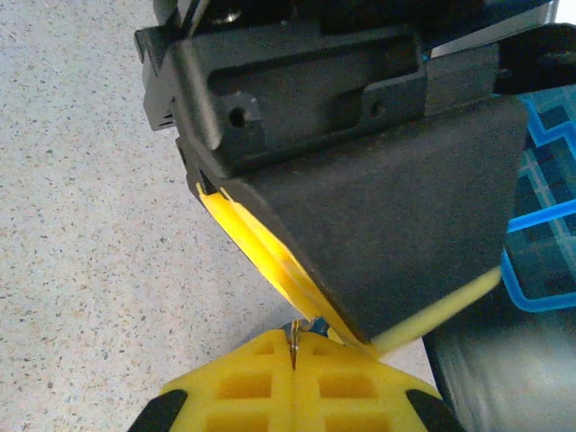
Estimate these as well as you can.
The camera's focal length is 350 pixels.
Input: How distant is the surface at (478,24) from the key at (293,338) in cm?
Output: About 7.6 cm apart.
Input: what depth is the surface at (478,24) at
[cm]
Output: Maybe 6.6 cm.
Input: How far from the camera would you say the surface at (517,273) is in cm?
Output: The surface at (517,273) sits about 50.9 cm away.
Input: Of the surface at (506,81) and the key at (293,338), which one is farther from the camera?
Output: The surface at (506,81) is farther.
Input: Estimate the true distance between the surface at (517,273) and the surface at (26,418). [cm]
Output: That's roughly 57.8 cm.
